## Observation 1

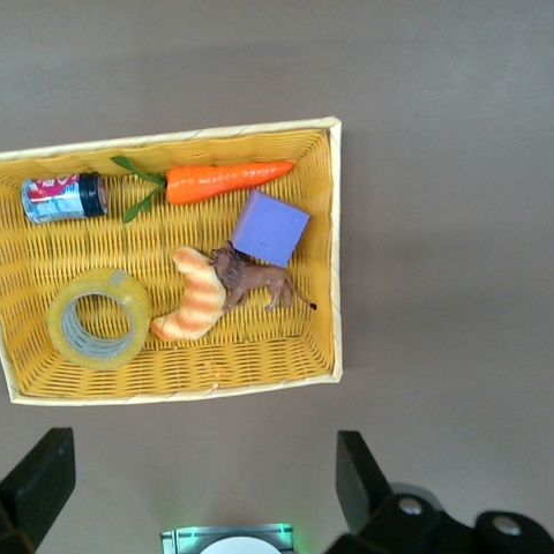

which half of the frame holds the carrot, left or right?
left
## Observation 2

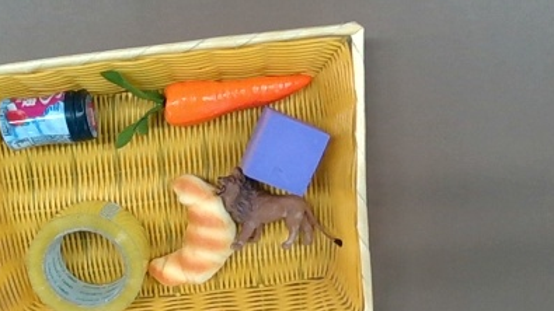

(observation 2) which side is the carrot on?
left
